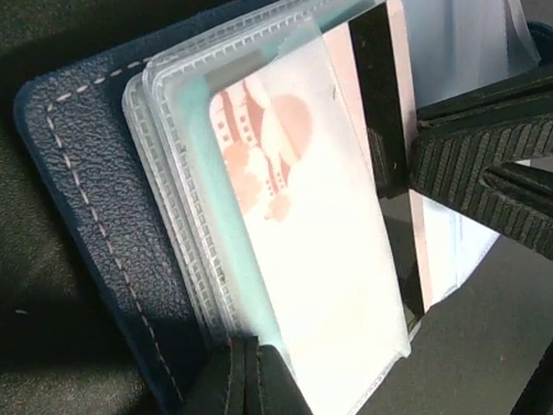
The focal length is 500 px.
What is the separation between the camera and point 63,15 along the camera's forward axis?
7.2cm

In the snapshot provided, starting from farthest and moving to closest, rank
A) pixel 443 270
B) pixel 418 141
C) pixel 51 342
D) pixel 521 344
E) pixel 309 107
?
pixel 521 344, pixel 443 270, pixel 418 141, pixel 309 107, pixel 51 342

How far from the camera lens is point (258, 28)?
3.33 inches

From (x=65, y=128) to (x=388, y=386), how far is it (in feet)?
0.412

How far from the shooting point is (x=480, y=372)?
0.212m

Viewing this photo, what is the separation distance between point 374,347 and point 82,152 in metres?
0.086

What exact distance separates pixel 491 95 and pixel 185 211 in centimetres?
7.7

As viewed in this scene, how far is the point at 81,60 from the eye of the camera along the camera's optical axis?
7.5cm

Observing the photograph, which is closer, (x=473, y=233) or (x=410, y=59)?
(x=410, y=59)

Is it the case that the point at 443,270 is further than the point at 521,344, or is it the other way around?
the point at 521,344

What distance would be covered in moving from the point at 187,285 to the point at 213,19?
0.047 metres

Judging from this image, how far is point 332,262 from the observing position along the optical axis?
0.356 feet

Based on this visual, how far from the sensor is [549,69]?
0.116 metres

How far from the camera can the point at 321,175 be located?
0.331 feet

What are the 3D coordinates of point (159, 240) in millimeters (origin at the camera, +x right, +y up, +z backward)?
(-19, -5, -82)

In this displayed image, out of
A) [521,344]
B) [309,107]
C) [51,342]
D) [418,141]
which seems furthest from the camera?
[521,344]

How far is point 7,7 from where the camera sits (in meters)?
0.066

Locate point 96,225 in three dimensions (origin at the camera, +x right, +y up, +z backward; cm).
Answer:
(-2.7, -0.3, -7.4)

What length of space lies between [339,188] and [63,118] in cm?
5.7

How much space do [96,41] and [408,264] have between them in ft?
0.301

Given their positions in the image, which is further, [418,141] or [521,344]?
[521,344]

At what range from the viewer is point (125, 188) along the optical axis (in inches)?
3.02

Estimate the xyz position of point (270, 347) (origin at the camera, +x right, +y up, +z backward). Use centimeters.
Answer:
(-0.1, -2.5, -8.9)
